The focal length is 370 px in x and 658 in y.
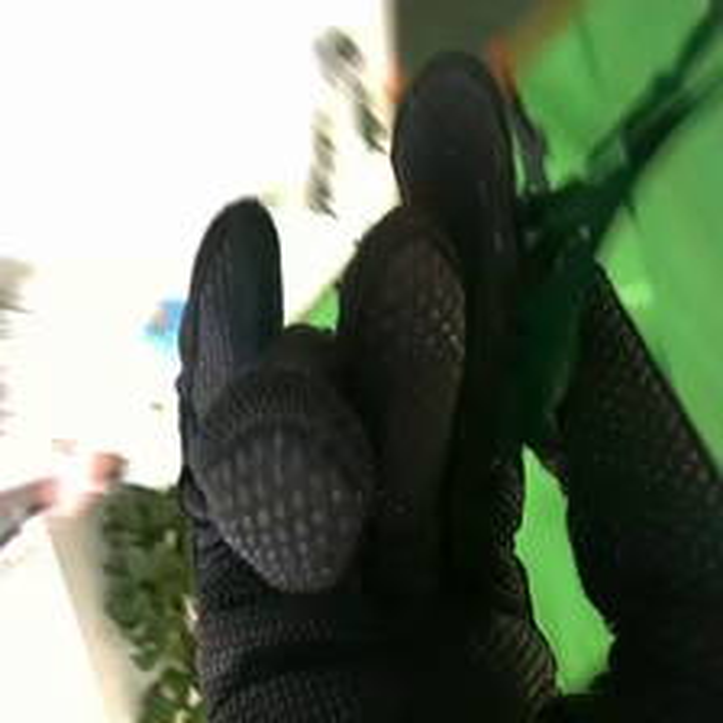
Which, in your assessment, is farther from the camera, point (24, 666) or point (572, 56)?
point (24, 666)

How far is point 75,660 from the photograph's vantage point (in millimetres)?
2290

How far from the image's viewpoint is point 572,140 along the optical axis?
130.1 centimetres

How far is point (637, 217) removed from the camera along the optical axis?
127.3 centimetres

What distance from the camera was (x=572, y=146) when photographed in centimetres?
130.1

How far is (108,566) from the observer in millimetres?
2542

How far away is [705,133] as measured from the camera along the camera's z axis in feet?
3.986

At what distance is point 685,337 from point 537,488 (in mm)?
603

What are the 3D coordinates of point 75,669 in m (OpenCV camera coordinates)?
(-1.828, 1.105, 2.285)

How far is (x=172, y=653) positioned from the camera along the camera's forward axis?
2.513m

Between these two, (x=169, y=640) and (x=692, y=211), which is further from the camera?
(x=169, y=640)

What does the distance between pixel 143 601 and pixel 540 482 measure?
2.533m

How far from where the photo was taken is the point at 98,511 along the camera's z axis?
2.612m

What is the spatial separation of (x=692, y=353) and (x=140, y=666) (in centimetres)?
323.0

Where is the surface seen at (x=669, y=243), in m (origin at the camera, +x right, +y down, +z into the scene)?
(1.062, -0.227, 1.259)

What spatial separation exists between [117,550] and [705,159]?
330.9cm

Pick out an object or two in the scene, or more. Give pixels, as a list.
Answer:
- blurred green stem (621, 169)

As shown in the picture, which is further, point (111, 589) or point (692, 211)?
point (111, 589)
